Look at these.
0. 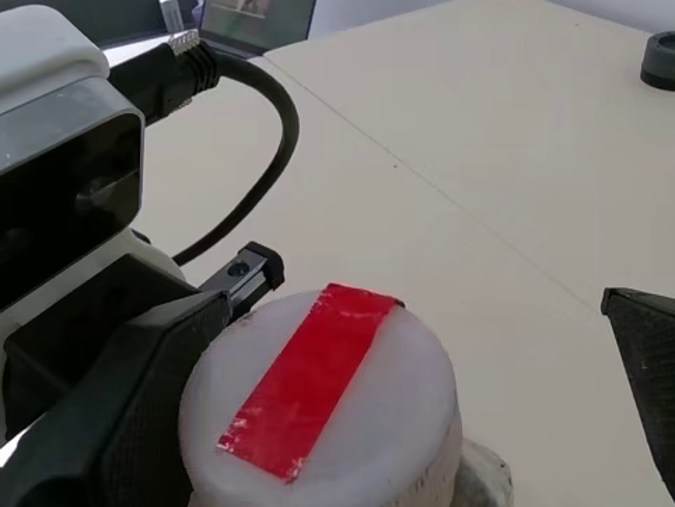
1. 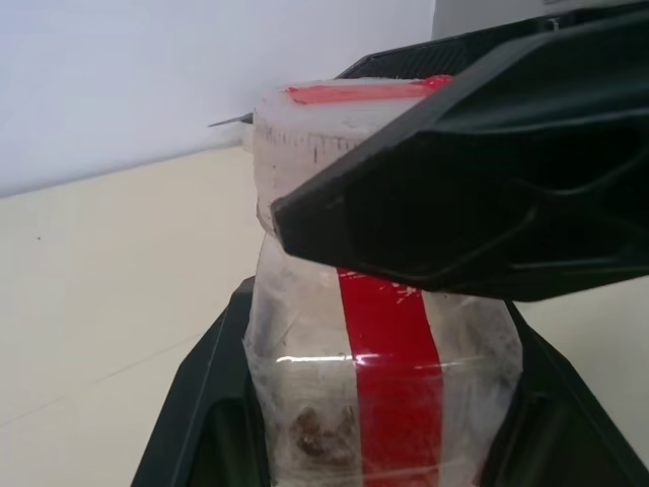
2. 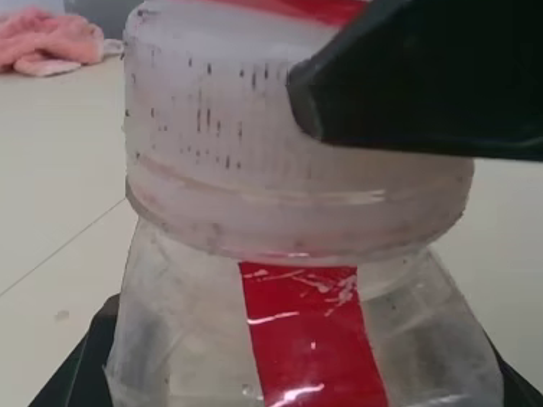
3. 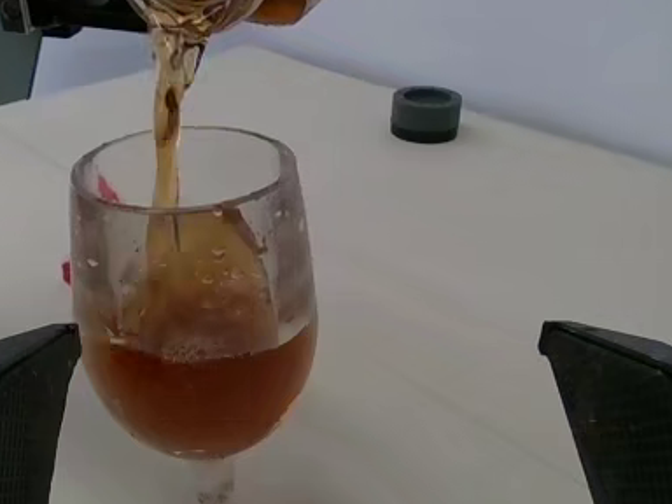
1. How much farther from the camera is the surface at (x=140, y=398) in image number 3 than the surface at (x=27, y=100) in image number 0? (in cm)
8.4 cm
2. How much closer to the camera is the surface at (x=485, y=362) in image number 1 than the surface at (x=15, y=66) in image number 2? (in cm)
57.3 cm
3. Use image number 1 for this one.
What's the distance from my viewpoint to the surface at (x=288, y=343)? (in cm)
~6.1 cm
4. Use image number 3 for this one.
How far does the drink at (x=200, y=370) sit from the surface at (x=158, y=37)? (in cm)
~8.8 cm
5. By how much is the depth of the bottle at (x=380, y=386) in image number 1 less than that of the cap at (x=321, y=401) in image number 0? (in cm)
2.3 cm
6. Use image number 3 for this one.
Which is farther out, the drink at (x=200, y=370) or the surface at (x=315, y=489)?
The surface at (x=315, y=489)
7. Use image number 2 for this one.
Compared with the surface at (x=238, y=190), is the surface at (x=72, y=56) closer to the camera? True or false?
False
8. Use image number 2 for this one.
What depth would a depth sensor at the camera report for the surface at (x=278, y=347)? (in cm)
~5.7 cm
